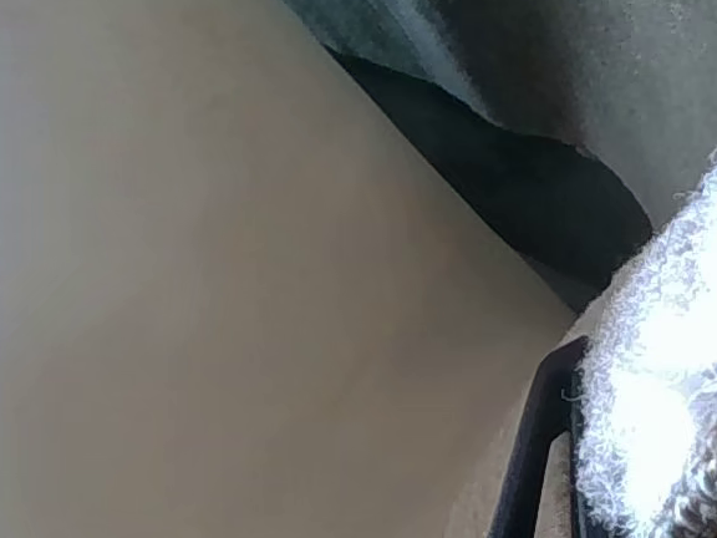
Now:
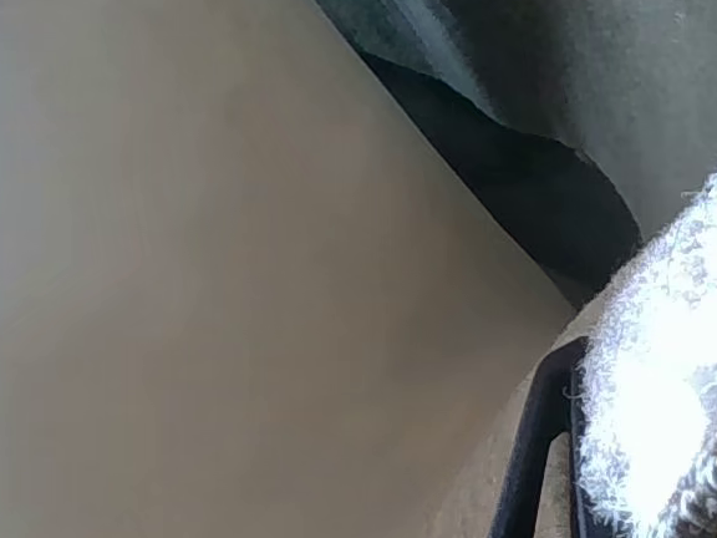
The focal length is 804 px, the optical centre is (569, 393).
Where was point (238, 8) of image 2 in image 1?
[220, 17]
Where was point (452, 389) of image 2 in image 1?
[453, 396]
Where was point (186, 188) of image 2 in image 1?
[173, 203]
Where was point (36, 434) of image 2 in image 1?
[30, 456]
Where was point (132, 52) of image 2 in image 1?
[113, 66]
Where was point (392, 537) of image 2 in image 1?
out of view
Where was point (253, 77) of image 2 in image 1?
[238, 88]
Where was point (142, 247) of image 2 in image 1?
[131, 263]
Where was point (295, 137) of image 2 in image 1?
[284, 147]
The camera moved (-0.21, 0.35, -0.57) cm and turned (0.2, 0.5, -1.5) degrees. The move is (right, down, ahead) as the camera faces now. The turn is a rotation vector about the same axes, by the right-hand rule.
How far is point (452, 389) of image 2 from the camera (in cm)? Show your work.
In image 1: (453, 396)
Lens distortion: small
With the camera's turn undone = (453, 396) rotated by (-0.2, -0.5, 1.5) degrees = (446, 396)
Parallax in y = 396 − 389 = 7 px, too small to triangulate
Depth by eye ≈ 40.4 cm
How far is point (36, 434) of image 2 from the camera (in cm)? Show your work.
In image 1: (30, 456)
Lens distortion: too large to triangulate
Depth by eye ≈ 26.9 cm
